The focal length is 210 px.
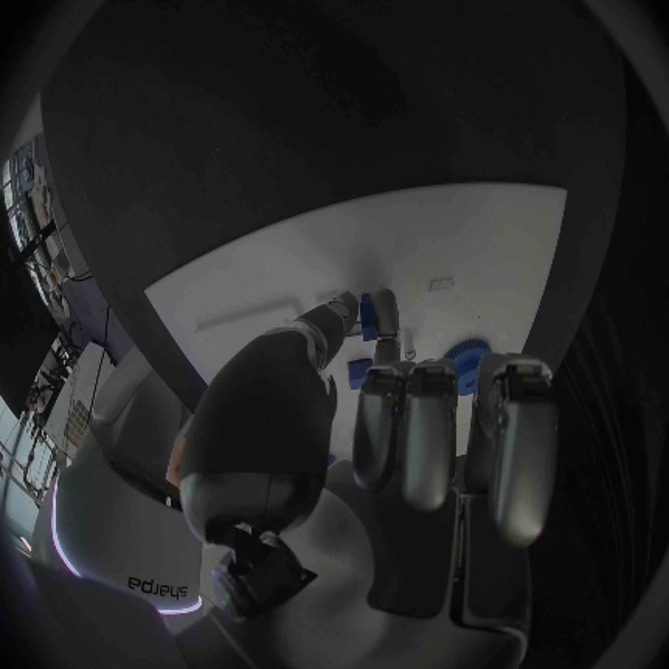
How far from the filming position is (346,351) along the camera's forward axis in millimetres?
181

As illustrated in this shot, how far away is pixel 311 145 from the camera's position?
0.364 ft

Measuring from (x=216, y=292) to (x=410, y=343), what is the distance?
0.564ft

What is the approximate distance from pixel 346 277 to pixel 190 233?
0.134 meters

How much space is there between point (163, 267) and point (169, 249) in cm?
2.1

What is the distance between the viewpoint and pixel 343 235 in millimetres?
136

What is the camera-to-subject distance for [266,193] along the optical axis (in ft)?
0.421

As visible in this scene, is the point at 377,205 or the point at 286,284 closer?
the point at 377,205

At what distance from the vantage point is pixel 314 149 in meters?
0.113

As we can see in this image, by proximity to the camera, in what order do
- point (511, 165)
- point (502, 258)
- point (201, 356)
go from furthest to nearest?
point (201, 356) > point (502, 258) > point (511, 165)

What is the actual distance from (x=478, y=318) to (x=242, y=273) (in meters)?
0.203

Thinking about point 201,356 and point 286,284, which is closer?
point 286,284

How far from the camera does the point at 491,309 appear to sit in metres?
0.153

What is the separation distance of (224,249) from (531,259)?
249mm

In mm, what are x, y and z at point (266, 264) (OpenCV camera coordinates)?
(-52, -42, 152)

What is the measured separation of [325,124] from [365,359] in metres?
0.148

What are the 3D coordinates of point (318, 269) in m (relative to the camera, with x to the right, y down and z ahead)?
(-0.012, -0.038, 0.152)

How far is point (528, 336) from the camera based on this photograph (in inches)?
6.47

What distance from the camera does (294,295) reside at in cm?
16.5

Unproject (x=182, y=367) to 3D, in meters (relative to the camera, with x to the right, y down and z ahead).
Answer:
(-0.205, 0.034, 0.241)

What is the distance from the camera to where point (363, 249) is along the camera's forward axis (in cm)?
14.0

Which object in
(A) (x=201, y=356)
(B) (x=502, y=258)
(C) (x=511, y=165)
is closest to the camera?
(C) (x=511, y=165)

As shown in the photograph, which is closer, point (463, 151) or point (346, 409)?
point (463, 151)
